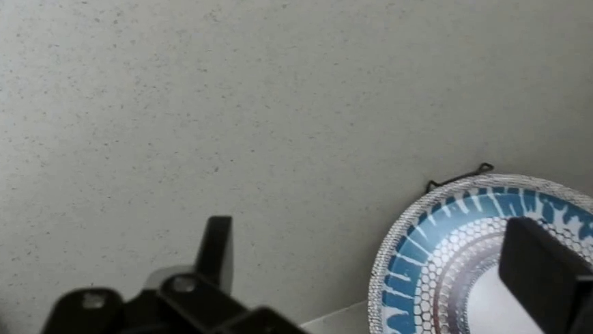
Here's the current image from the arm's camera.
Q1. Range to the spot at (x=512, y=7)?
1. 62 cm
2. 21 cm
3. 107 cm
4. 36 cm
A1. 1. 62 cm

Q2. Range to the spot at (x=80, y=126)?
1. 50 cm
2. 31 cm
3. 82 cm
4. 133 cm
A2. 1. 50 cm

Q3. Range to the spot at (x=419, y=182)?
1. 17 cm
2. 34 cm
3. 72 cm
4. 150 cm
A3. 3. 72 cm

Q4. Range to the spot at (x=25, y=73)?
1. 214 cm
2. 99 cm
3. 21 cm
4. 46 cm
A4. 4. 46 cm

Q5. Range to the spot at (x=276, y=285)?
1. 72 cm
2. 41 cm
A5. 1. 72 cm

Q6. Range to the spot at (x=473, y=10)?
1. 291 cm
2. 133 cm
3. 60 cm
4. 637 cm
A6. 3. 60 cm

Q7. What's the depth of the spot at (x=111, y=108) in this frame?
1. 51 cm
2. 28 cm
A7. 1. 51 cm

